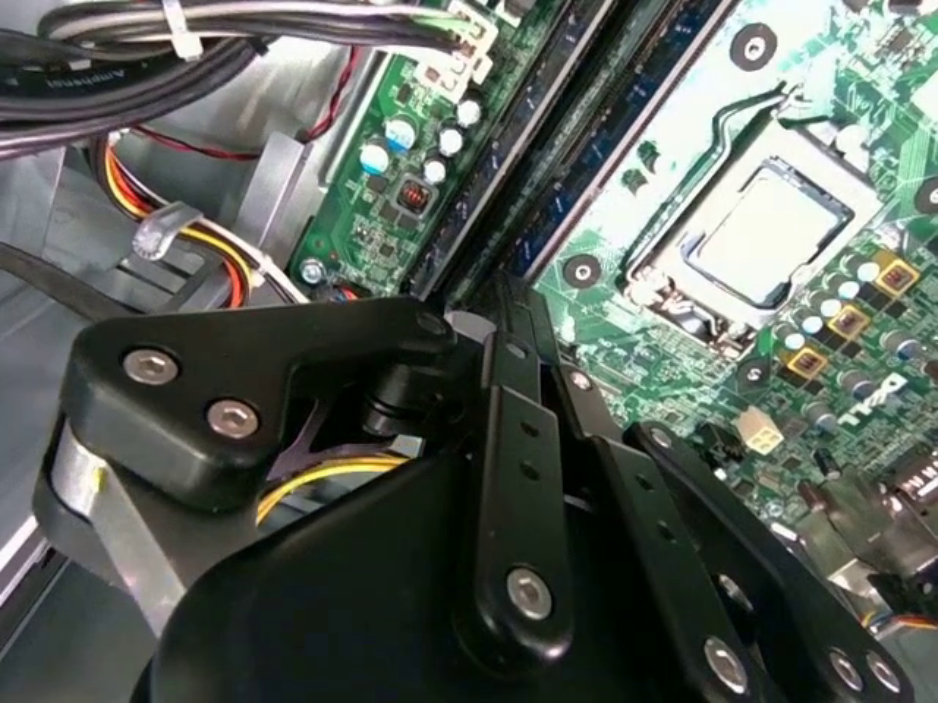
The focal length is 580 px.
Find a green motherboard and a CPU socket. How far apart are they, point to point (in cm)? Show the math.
Green motherboard: pixel (799, 318), depth ≈ 18.8 cm
CPU socket: pixel (754, 233), depth ≈ 17.2 cm
Gap in the image plane ≈ 3.4 cm
Depth gap = 18.8 - 17.2 = 1.6 cm
Distance = √(gap in the image plane² + depth gap²) = √(3.4² + 1.6²) = 3.8 cm
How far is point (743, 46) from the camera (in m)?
0.15
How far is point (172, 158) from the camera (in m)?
0.18
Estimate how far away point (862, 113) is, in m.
0.16
